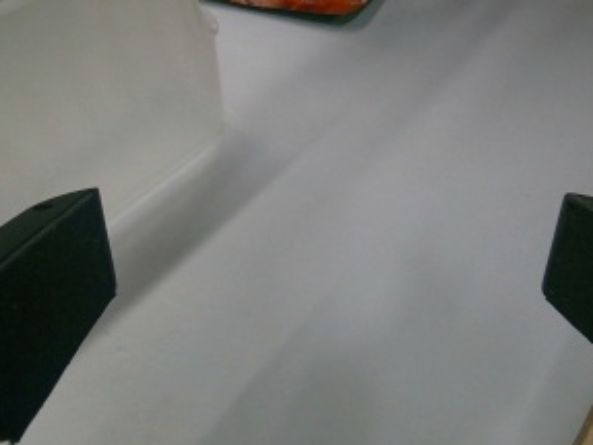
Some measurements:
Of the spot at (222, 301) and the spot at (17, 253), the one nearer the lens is the spot at (17, 253).
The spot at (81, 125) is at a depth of 15 cm.
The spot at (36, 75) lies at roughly 13 cm from the camera.
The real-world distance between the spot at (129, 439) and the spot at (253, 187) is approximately 10 cm.
